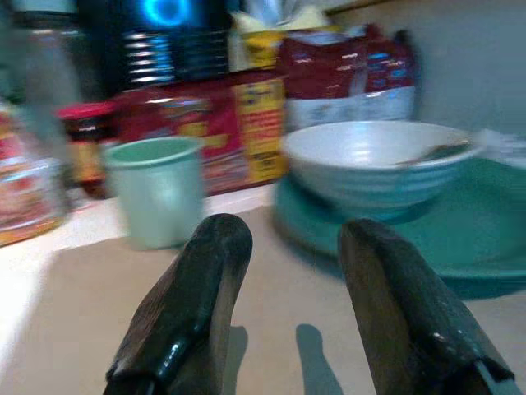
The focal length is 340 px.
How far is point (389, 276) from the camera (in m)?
0.068
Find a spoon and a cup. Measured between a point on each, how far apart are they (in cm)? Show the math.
Spoon: pixel (433, 152), depth ≈ 31.1 cm
Cup: pixel (155, 201), depth ≈ 26.2 cm
Gap across the image ≈ 24.6 cm
Depth gap = 31.1 − 26.2 = 4.9 cm
Total distance = √(gap across the image² + depth gap²) = √(24.6² + 4.9²) = 25.1 cm
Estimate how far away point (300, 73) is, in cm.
37.0
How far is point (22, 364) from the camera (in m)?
0.185
